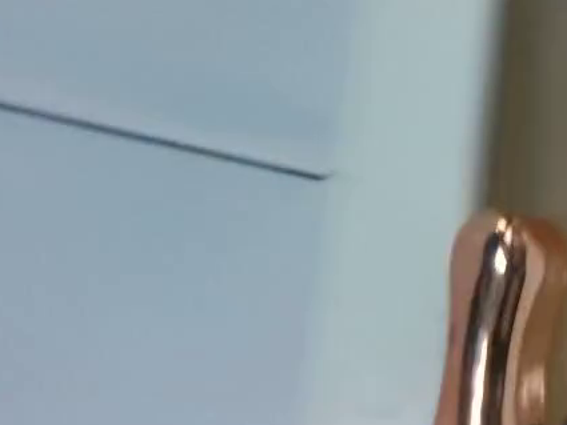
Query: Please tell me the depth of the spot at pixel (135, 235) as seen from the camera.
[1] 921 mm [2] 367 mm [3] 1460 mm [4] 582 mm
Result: [2]
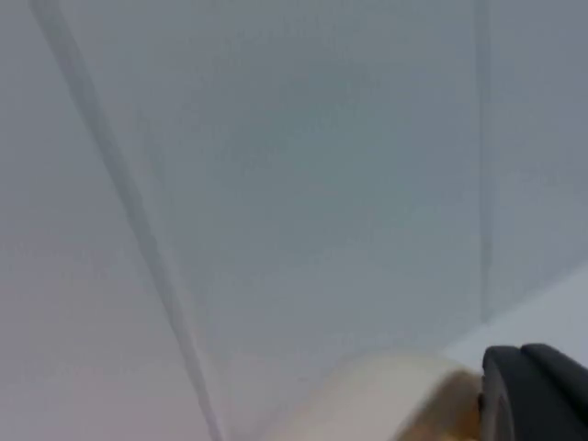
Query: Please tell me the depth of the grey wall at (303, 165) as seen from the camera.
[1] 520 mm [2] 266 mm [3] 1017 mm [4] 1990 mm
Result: [1]
